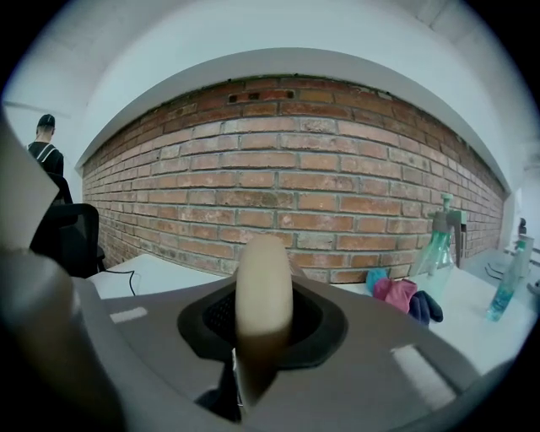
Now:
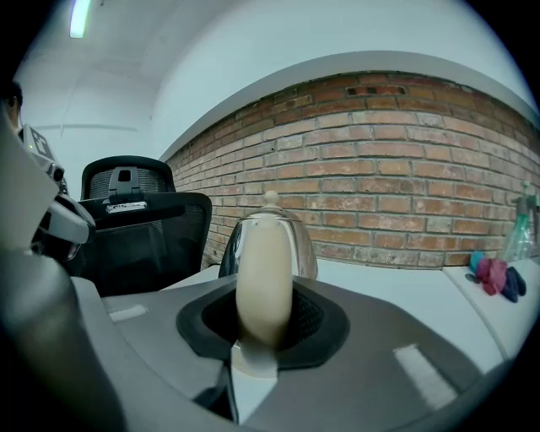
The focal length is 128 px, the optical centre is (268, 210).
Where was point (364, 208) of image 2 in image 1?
[224, 222]
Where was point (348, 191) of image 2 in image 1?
[209, 203]
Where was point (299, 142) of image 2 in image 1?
[177, 152]
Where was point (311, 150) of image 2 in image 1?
[184, 161]
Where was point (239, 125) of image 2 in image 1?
[141, 130]
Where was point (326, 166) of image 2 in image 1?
[193, 178]
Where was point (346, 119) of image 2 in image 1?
[218, 128]
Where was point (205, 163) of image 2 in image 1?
[114, 165]
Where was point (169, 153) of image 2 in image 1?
[91, 151]
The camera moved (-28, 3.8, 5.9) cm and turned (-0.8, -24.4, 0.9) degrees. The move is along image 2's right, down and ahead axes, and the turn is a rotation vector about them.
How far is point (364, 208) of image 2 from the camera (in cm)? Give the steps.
In image 1: (224, 222)
Lens distortion: too large to triangulate
Depth by eye ≈ 36.9 cm
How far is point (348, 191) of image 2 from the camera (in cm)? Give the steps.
In image 1: (209, 203)
Lens distortion: too large to triangulate
Depth by eye ≈ 39.2 cm
